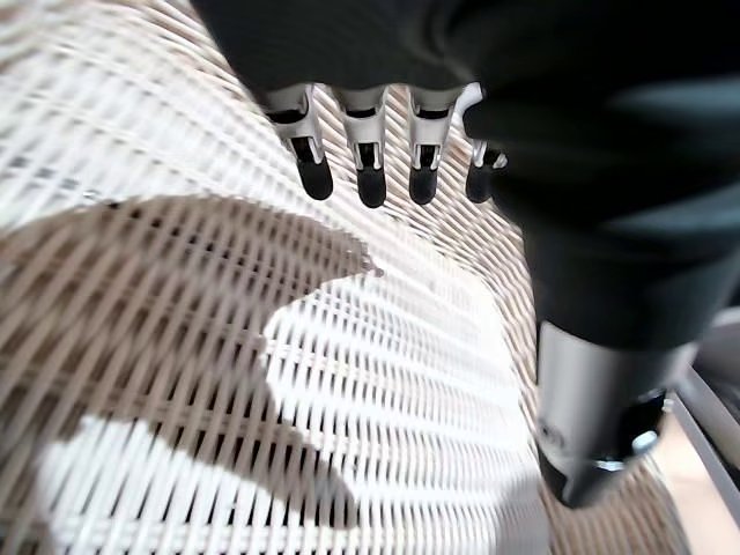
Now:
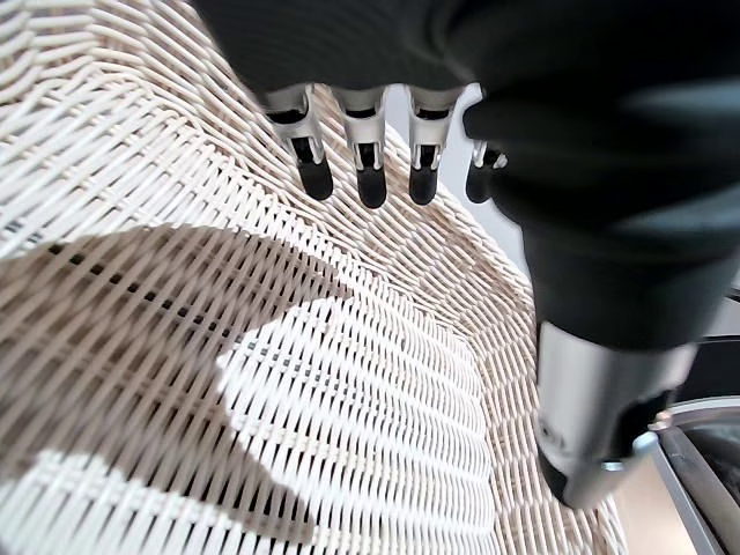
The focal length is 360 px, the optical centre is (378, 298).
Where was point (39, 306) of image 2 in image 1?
[115, 261]
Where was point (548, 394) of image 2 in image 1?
on the gripper
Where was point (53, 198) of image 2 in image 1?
[97, 154]
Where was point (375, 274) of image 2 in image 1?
[395, 218]
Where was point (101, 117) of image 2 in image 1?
[120, 66]
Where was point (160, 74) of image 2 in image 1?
[168, 17]
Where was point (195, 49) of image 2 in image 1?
out of view
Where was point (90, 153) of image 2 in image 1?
[118, 103]
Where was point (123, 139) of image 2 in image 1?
[146, 90]
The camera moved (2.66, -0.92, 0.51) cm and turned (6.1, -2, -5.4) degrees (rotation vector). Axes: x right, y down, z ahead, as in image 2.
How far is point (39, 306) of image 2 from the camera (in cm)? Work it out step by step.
Same point in image 1: (115, 261)
Lens distortion: small
Without the rotation = (115, 261) rotated by (-6.1, 2, 5.4) degrees = (139, 277)
Parallax in x = 139 − 39 = 100 px
Pixels from centre = 139 − 378 = -239 px
Depth = (focal length × move right − pixels from centre × move ahead) / parallax = (360 × 2.66 − (-239) × 0.51) / 100 = (957.6 − (-121.89)) / 100 = 1079.49 / 100 = 10.8 cm
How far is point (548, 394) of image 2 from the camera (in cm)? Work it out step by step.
Same point in image 1: it moves with the camera, so can't triangulate
Depth by eye ≈ 7.4 cm
